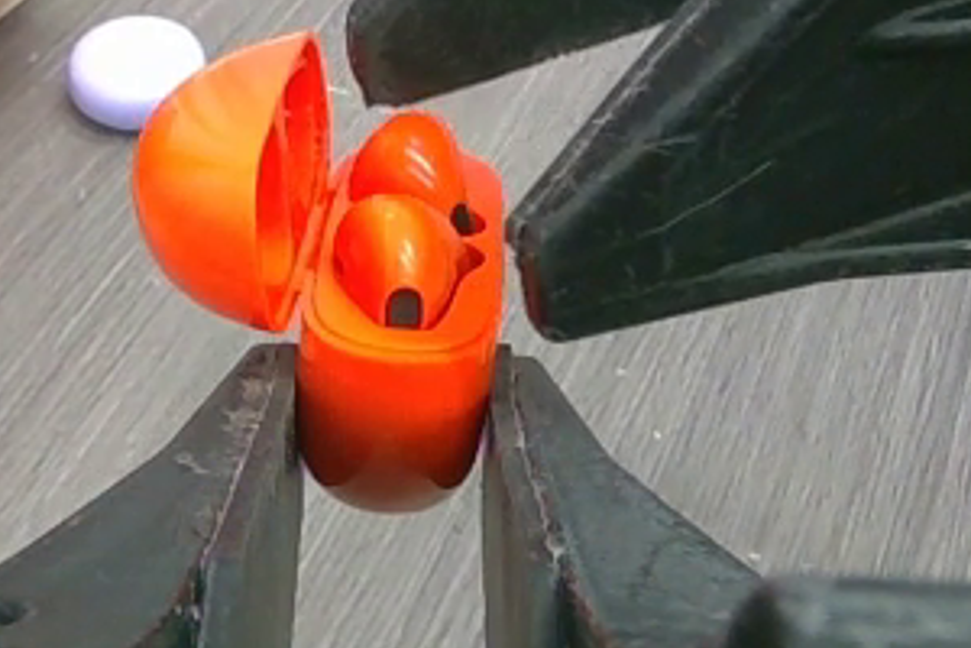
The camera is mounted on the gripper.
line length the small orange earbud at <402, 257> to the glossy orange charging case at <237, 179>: 1.8 centimeters.
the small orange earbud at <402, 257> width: 1.3 centimeters.
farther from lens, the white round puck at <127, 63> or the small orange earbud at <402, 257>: The white round puck.
